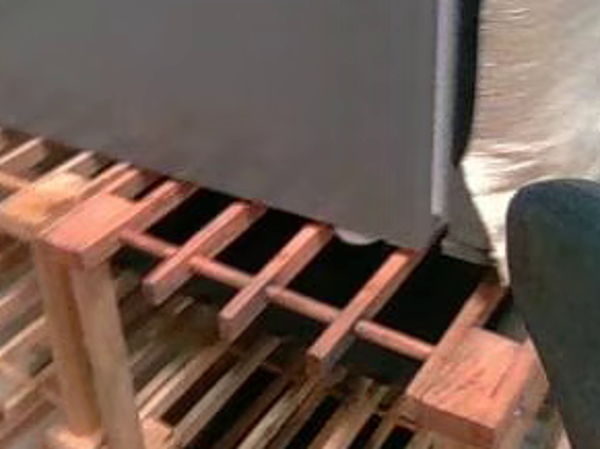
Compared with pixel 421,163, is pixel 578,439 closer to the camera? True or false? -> true
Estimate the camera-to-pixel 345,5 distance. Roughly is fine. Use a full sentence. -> Pixel 345,5 appears at a camera distance of 37 centimetres.
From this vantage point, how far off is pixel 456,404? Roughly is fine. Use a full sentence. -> In camera coordinates, pixel 456,404 has a depth of 36 centimetres.
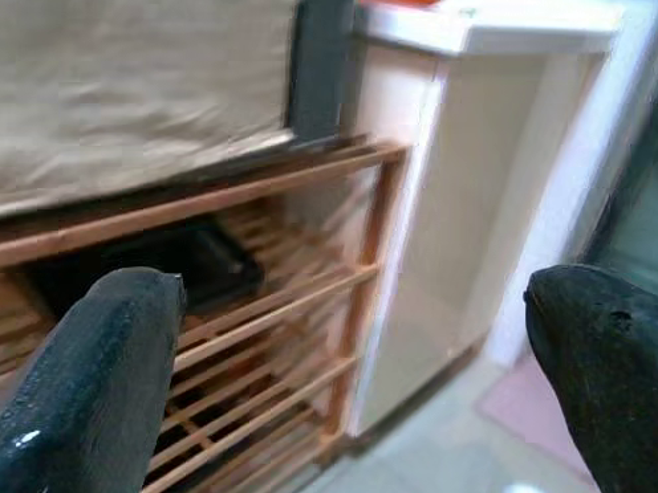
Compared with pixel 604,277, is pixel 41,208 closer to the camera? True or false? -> false
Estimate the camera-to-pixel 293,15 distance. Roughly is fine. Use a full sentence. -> Pixel 293,15 appears at a camera distance of 50 centimetres.
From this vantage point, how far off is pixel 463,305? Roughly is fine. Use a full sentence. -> In camera coordinates, pixel 463,305 has a depth of 107 centimetres.
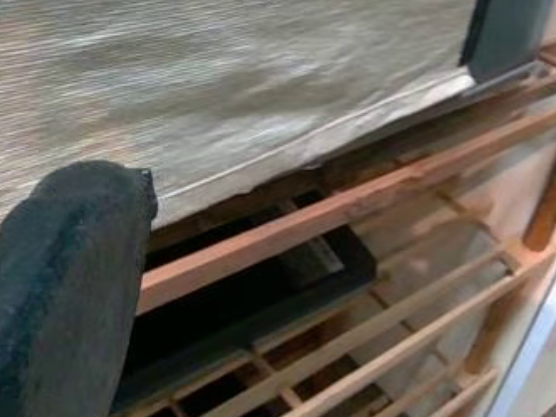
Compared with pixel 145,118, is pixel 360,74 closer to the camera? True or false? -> false
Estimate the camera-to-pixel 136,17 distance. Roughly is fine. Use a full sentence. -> Pixel 136,17 appears at a camera distance of 22 centimetres.
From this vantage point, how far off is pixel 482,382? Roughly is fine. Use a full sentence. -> In camera coordinates, pixel 482,382 has a depth of 72 centimetres.
